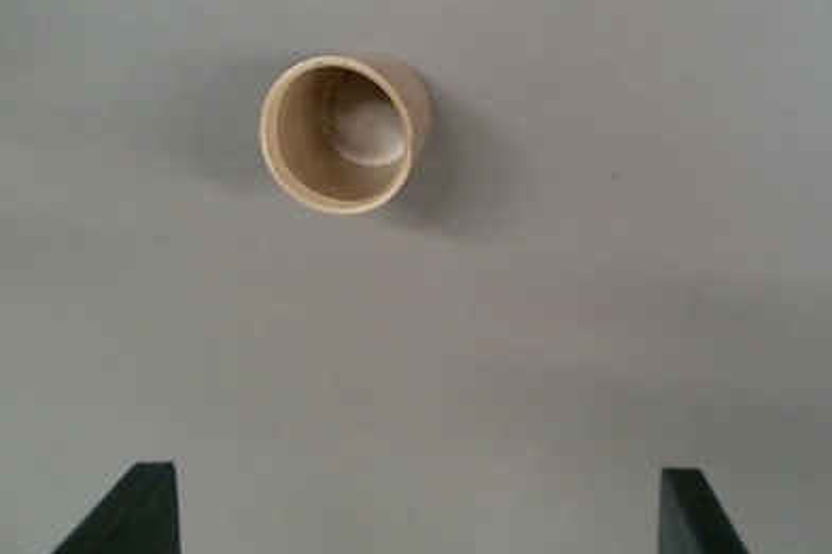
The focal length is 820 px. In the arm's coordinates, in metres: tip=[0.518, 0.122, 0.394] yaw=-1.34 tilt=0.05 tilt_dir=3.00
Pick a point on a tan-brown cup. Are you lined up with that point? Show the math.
Tan-brown cup: pixel (344, 119)
Going straight down, the gripper lands at: (469, 180)
Error right in the image ≈ -0.080 m
Error up in the image ≈ 0.043 m
Image right, in the arm's axes = (cos(yaw), sin(yaw)) = (cos(-1.34), sin(-1.34)) = (0.229, -0.973)
Image up, in the arm's axes = (-sin(yaw), cos(yaw)) = (0.973, 0.229)
Move = error right * image right + error up * image up = -0.080 * (0.229, -0.973) + 0.043 * (0.973, 0.229) = (0.024, 0.088) m
New position = tip + move = (0.518, 0.122) + (0.024, 0.088) = (0.542, 0.210) m
Length of the move = sqrt(0.024^2 + 0.088^2) = 0.091 m
Lined up (within 0.02 m)? 0.091 >= 0.02, so no
